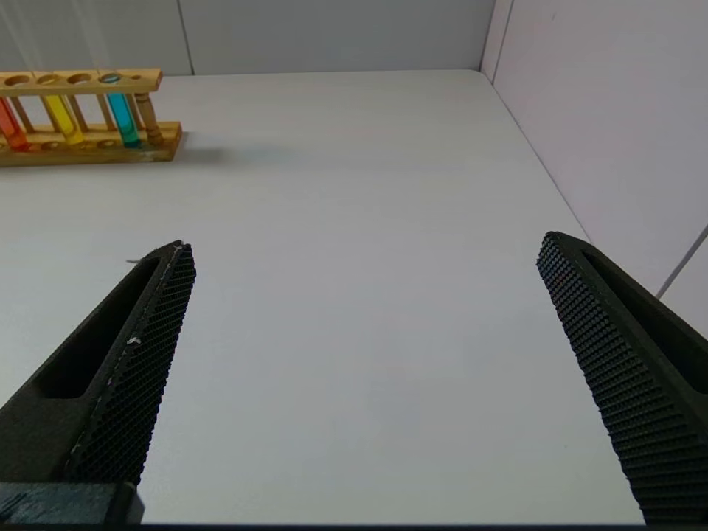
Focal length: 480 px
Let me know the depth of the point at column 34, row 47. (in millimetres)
Around 655 mm

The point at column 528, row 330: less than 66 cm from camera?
Yep

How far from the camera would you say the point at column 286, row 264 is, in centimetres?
Around 40.3 cm

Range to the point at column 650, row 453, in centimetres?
Around 8.6 cm

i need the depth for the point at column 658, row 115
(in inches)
Around 14.6 in

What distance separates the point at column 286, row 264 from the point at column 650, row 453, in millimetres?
Around 338 mm

